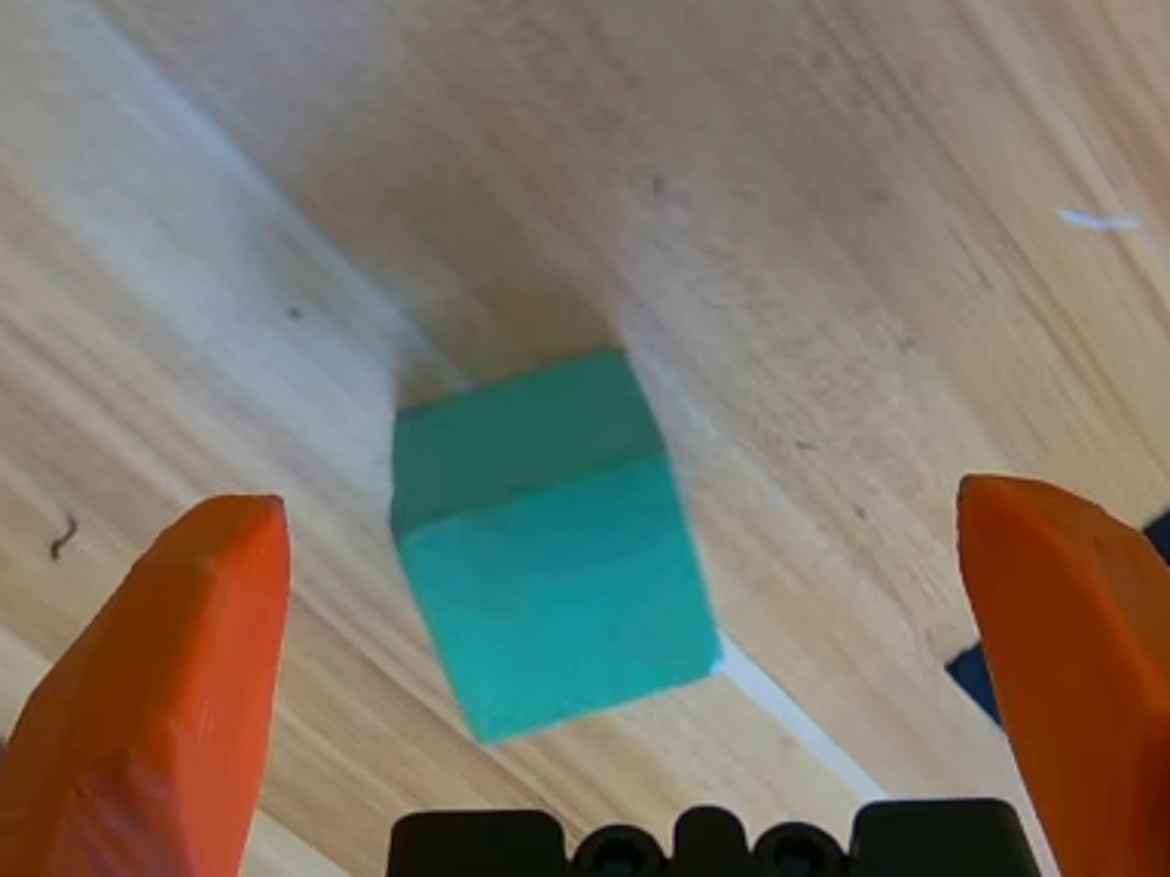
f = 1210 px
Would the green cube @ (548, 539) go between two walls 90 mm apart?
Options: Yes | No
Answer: Yes
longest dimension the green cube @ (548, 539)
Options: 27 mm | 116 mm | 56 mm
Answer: 56 mm
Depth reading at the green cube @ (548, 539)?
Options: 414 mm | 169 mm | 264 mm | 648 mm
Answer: 169 mm
